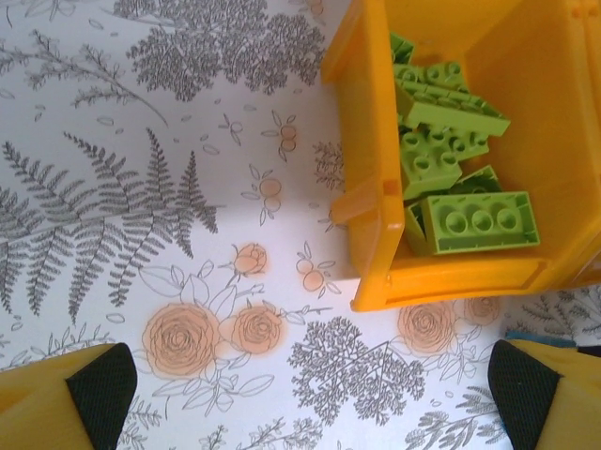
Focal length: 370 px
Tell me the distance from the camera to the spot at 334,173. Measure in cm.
The distance from the camera to the spot at 334,173 is 23.0 centimetres.

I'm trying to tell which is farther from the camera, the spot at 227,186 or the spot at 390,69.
As for the spot at 227,186 and the spot at 390,69, the farther away is the spot at 227,186.

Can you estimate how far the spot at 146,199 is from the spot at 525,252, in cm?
The direct distance between the spot at 525,252 and the spot at 146,199 works out to 21.7 centimetres.

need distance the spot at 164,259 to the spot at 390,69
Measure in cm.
Going straight from the spot at 164,259 to the spot at 390,69 covers 15.0 centimetres.

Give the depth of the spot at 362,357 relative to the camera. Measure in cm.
The camera's distance to the spot at 362,357 comes out to 21.8 centimetres.

